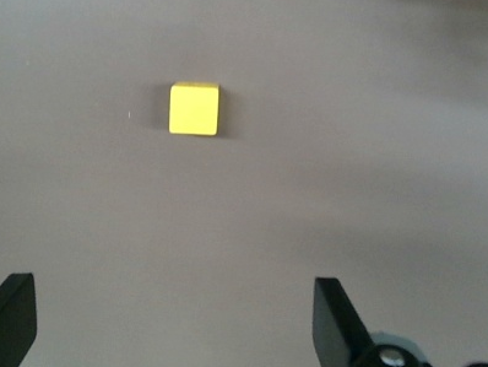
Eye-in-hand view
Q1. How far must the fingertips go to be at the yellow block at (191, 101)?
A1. The fingertips are 33.4 cm from the yellow block at (191, 101).

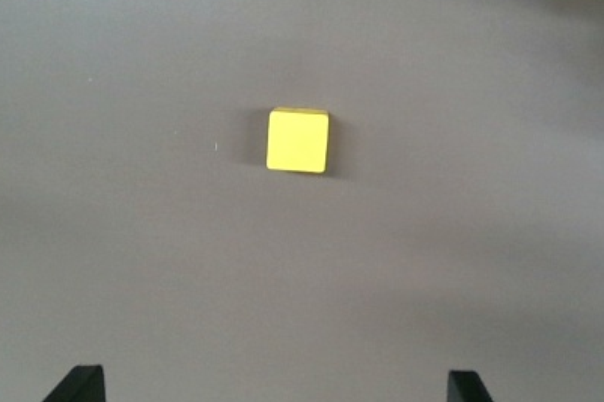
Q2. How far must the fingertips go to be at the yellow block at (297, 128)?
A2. The fingertips are 33.7 cm from the yellow block at (297, 128).

